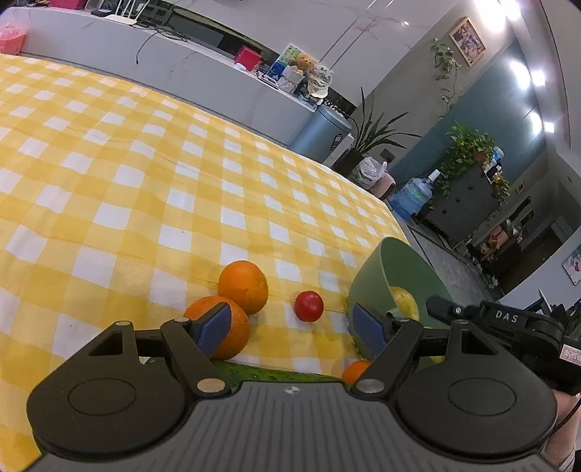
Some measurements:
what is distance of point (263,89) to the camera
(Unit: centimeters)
144 cm
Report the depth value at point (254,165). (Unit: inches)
16 in
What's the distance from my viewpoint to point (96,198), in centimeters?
20 cm
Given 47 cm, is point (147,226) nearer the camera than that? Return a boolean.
True
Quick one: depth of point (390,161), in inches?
95 in
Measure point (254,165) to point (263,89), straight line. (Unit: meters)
1.30 m
